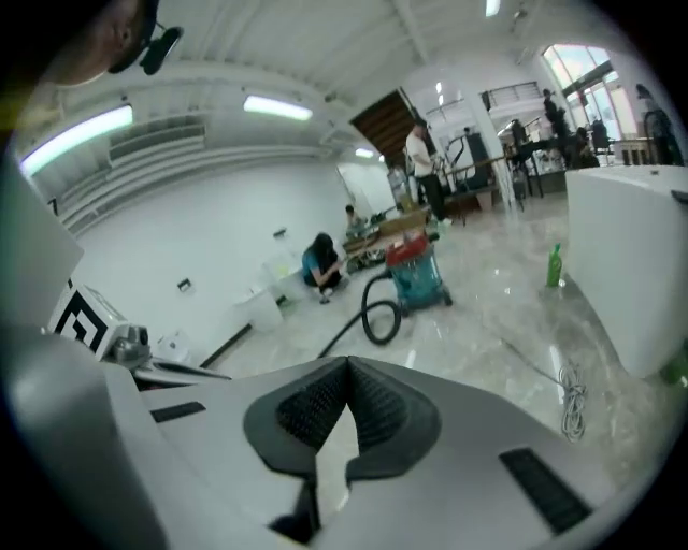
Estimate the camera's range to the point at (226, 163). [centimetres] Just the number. 199.8
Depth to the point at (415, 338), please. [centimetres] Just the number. 83.6
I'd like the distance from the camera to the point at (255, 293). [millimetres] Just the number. 1767
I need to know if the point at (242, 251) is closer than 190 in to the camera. yes
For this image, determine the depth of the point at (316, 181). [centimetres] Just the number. 363.2
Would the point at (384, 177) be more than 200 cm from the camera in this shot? yes
